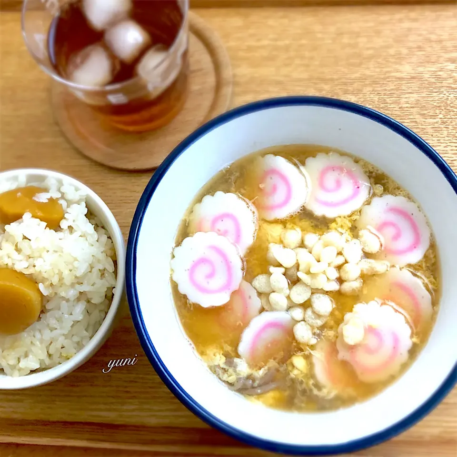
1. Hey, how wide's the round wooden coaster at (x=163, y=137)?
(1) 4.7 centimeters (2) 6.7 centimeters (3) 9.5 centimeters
(3)
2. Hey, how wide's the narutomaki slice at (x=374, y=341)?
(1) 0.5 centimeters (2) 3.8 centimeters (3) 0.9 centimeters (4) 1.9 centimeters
(2)
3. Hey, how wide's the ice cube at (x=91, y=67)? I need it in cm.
2.5 centimeters
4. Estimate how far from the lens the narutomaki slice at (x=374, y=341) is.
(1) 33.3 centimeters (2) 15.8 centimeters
(1)
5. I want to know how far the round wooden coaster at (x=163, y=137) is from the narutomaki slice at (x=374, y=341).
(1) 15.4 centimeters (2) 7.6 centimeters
(1)
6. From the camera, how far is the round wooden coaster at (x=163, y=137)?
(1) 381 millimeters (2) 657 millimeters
(1)
